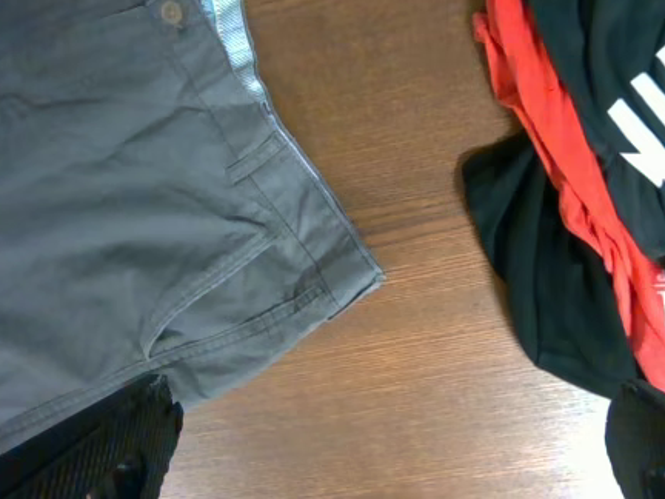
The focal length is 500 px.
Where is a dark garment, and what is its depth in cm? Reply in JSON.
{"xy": [547, 265], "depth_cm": 32.9}
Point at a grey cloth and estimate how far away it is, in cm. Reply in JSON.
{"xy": [134, 245], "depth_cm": 36.0}
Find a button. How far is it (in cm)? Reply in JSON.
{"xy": [171, 13], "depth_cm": 35.3}
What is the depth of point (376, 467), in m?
0.366
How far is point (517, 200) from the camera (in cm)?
32.9
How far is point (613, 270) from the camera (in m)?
0.317
